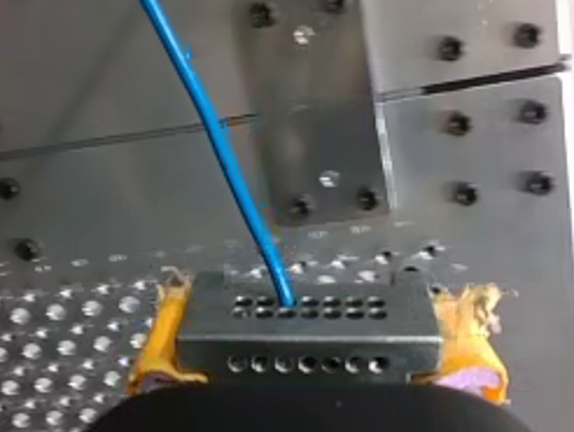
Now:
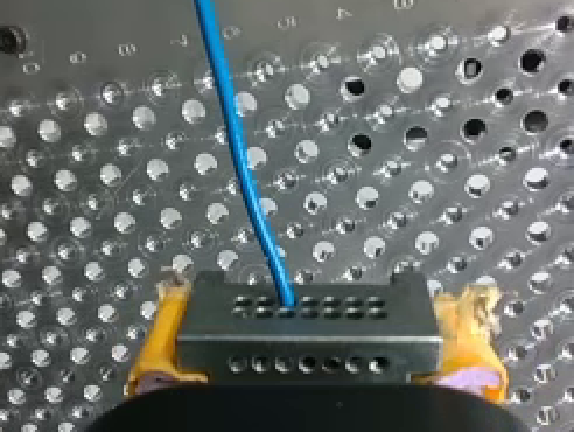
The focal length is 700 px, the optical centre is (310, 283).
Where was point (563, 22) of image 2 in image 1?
[431, 249]
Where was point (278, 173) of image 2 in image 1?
hidden
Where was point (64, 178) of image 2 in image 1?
[65, 346]
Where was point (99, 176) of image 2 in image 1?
[93, 345]
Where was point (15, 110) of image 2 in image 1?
[29, 297]
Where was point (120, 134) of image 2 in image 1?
[110, 315]
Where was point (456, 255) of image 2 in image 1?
hidden
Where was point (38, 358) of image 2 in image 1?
out of view
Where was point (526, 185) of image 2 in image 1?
hidden
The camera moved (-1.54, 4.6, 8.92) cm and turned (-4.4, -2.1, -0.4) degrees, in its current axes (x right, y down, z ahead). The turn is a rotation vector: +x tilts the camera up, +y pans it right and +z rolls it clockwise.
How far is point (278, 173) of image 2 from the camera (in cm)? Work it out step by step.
In image 1: hidden, so can't triangulate
Estimated depth ≈ 27.3 cm
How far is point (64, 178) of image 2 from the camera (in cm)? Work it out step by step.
In image 1: (65, 346)
Lens distortion: small
With the camera's turn undone = (65, 346) rotated by (4.4, 2.1, 0.4) degrees = (94, 290)
Shift in y = 290 − 178 = 112 px
Pixels from centre = 290 − 283 = 7 px
Depth = (focal length × move down − pixels from centre × move ahead) ÷ shift = (700 × 4.6 − 7 × 8.92) ÷ 112 = (3220 − 62.44) ÷ 112 = 3157.56 ÷ 112 = 28.2 cm
